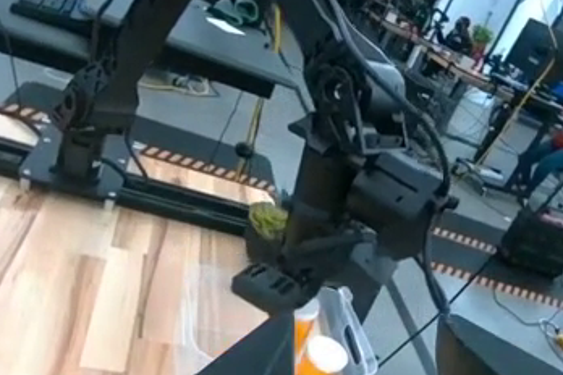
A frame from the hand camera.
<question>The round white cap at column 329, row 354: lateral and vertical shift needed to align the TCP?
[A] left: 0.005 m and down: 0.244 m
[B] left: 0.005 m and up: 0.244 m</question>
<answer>[A] left: 0.005 m and down: 0.244 m</answer>
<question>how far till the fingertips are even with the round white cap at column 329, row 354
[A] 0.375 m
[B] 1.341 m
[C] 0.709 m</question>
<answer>[A] 0.375 m</answer>
